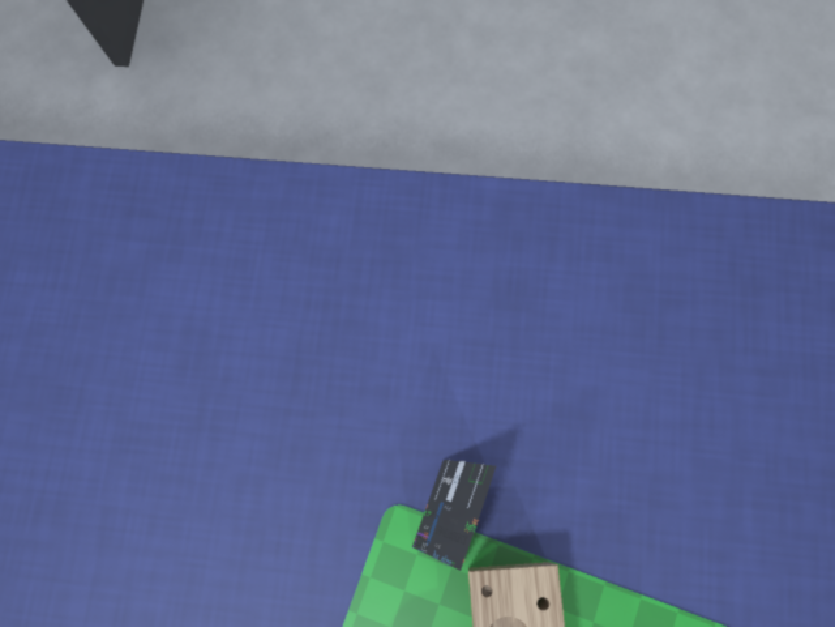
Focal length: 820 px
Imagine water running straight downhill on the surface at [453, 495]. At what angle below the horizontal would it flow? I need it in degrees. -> 68
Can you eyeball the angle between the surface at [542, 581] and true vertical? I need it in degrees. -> 90
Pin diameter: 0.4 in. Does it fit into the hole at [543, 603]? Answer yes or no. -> No.
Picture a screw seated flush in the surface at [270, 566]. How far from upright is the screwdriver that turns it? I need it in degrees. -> 0
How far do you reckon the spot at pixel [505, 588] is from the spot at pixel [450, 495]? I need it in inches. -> 2.4
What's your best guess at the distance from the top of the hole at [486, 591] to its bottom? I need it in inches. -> 0.3
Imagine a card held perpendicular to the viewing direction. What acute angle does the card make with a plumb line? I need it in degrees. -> 74
